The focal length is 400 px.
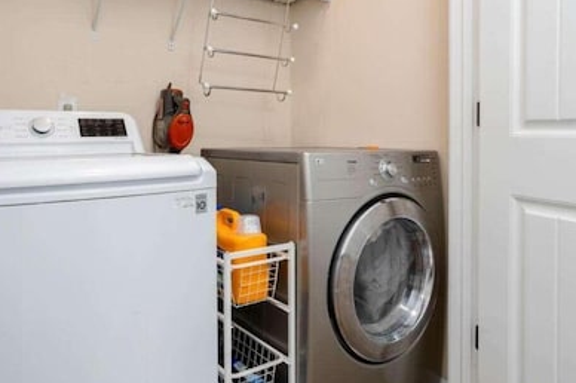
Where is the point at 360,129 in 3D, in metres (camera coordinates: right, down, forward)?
(0.34, -0.31, 2.00)

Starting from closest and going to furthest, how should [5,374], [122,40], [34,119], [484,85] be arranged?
[5,374], [34,119], [484,85], [122,40]

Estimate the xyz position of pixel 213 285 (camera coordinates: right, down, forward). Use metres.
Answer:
(-0.22, 0.26, 1.14)

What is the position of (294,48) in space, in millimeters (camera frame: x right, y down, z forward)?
(32, -852, 2314)

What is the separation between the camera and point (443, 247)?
1.69 metres

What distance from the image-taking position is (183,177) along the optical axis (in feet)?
3.43

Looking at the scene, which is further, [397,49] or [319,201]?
[397,49]

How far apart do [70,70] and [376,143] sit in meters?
1.42

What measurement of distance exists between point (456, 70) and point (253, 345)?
1263 mm

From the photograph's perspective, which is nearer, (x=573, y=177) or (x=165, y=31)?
(x=573, y=177)

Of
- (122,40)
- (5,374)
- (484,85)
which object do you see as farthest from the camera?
(122,40)

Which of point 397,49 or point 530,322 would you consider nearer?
point 530,322

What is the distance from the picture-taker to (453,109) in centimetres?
152

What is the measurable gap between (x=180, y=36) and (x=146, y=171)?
120 centimetres

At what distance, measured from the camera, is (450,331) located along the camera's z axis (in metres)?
1.62

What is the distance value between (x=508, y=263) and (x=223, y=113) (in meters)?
1.40

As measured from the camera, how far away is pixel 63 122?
1.25 m

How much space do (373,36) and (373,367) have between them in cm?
139

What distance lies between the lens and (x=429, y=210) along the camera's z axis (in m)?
1.64

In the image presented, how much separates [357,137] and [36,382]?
1.60m

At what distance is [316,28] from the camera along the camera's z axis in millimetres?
2160

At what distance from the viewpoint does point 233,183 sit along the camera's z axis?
5.31 feet

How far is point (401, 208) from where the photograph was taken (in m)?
1.52
